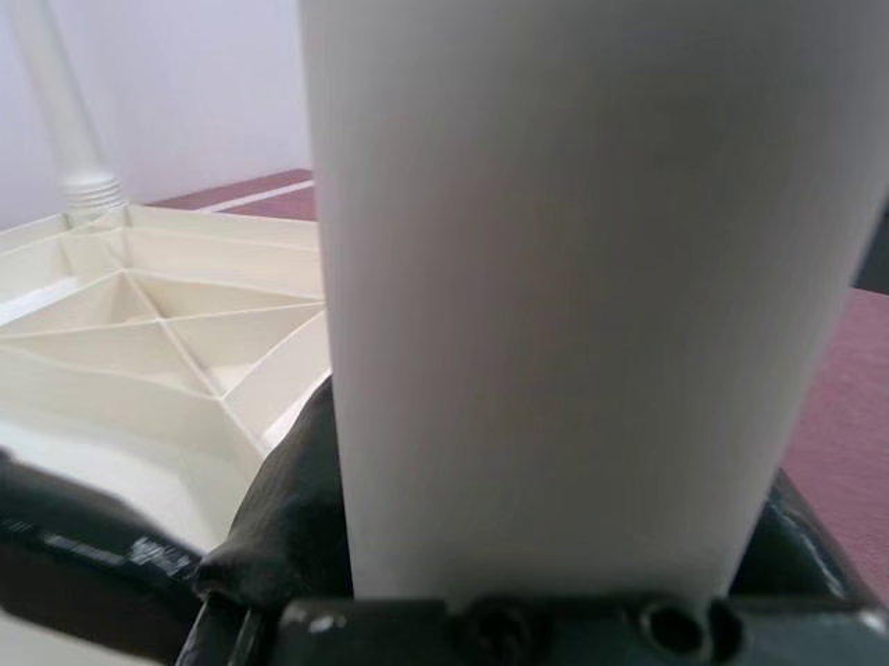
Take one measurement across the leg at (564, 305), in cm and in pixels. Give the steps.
Real span ~ 5.4 cm
Opposite edges: (327, 305), (841, 305)
Span in pixels = 841 - 327 = 514 px
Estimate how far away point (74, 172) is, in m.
0.456
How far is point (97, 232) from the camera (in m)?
0.442
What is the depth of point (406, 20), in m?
0.046
